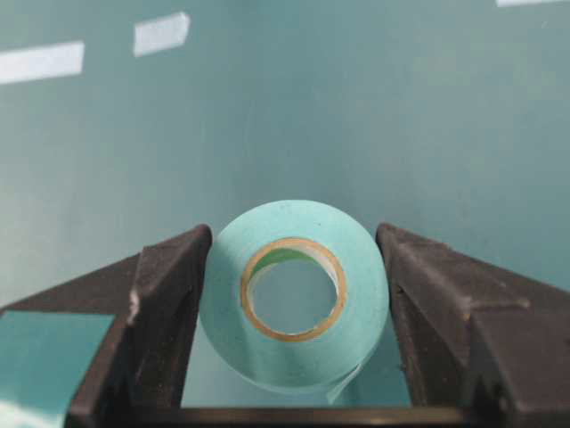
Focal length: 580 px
which of point (93, 151) and point (398, 383) does the camera see from farther away
Tell me briefly.
My answer is point (93, 151).
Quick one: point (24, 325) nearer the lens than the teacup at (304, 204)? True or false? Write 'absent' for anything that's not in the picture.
absent
Determine the distance from point (144, 255) to the tape at (294, 295). Tell me briefly. Write 'absent' for anything that's not in the picture.
~101 millimetres
